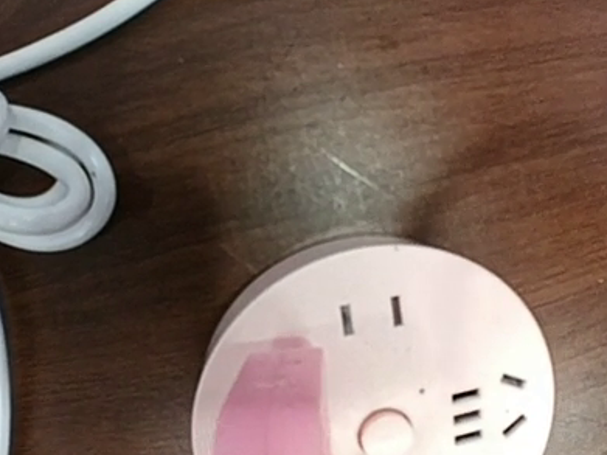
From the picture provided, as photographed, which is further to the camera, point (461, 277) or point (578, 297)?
point (578, 297)

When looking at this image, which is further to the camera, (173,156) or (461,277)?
(173,156)

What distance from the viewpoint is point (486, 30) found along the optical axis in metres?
0.156

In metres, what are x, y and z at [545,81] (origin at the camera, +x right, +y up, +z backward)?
(0.082, 0.048, -0.158)

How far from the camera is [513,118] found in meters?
0.158

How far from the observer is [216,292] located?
15.2 cm

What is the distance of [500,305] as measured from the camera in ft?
0.422

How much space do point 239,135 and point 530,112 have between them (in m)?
0.094

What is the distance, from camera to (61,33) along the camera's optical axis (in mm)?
139

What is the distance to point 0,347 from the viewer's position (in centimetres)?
13.6

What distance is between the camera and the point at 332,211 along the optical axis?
0.506 ft

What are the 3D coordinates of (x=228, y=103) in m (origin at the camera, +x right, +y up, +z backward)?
(-0.022, 0.037, -0.150)

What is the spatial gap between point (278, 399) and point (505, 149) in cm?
11.5

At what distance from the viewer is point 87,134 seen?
14.7 cm

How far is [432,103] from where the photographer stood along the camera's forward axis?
15.5cm

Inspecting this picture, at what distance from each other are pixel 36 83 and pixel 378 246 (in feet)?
0.376

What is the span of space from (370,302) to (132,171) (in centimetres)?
7.9

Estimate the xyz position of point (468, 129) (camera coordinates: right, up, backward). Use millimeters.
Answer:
(52, 30, -157)

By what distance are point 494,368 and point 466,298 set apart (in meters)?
0.021

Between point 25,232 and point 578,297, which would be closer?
point 25,232

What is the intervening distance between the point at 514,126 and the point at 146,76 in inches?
4.60
